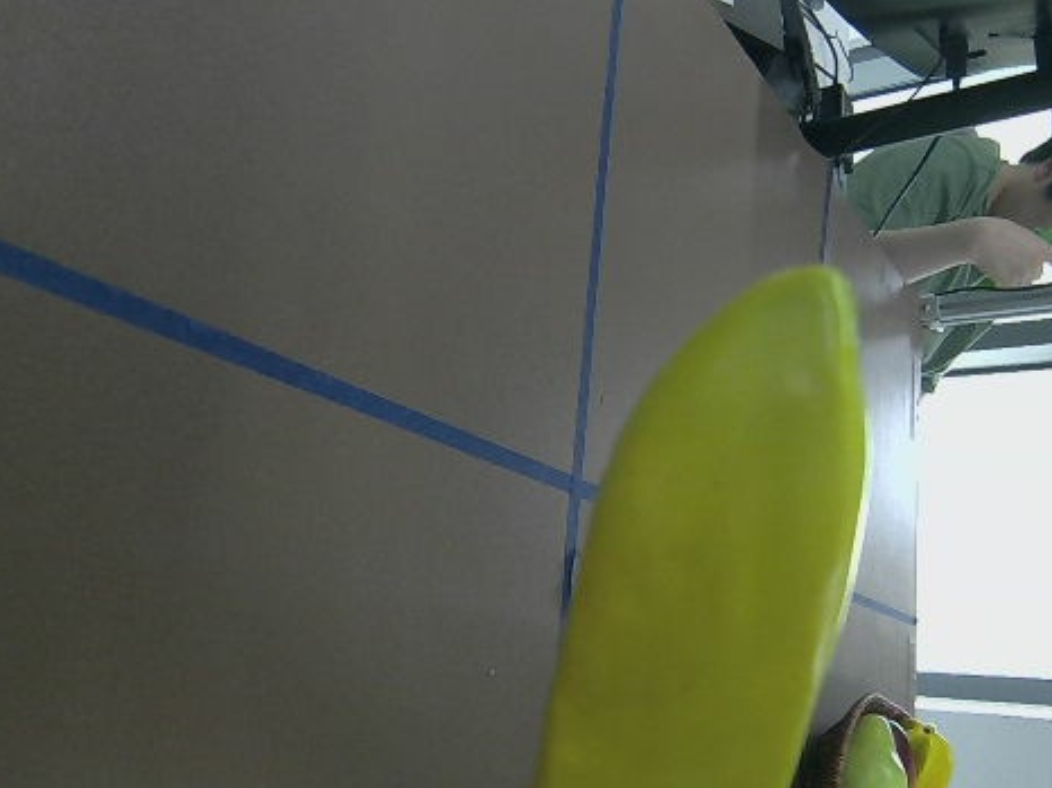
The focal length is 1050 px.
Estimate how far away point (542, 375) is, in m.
0.569
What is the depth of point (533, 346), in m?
0.563
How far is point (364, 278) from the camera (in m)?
0.450
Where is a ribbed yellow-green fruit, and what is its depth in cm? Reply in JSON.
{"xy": [709, 608], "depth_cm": 12.3}
